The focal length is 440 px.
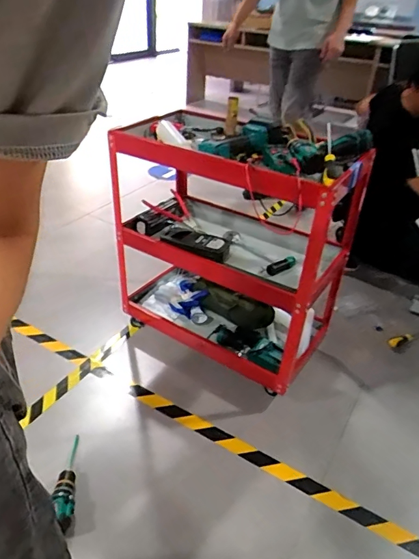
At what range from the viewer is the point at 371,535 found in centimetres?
102.4

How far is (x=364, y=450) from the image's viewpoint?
48.29 inches

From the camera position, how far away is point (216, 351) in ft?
4.625

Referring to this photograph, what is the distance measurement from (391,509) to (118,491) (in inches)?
27.85

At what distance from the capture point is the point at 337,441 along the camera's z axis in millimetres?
1266

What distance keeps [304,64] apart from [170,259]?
1.321 metres

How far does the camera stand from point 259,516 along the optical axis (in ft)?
3.497

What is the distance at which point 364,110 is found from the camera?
6.171 feet

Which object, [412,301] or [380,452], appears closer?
[380,452]

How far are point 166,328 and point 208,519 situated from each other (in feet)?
2.093

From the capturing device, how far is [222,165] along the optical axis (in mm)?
1111

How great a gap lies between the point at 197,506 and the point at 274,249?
0.753 meters

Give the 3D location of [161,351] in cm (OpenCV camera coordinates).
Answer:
(-16.4, 24.3, 147.6)

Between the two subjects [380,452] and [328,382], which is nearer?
[380,452]

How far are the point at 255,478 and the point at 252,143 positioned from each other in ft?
2.965

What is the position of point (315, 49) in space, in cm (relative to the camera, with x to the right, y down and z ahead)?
(48.0, -103.9, 198.6)

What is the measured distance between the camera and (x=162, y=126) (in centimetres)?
122.8

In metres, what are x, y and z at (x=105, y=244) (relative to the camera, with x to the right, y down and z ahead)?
(-0.418, -0.140, 1.758)

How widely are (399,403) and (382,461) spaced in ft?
0.586

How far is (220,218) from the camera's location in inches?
60.42

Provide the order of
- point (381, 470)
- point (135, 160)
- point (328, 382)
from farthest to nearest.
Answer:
1. point (135, 160)
2. point (328, 382)
3. point (381, 470)

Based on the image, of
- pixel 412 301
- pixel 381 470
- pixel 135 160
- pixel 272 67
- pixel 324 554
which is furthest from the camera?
pixel 135 160

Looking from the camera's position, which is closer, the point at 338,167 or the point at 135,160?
the point at 338,167
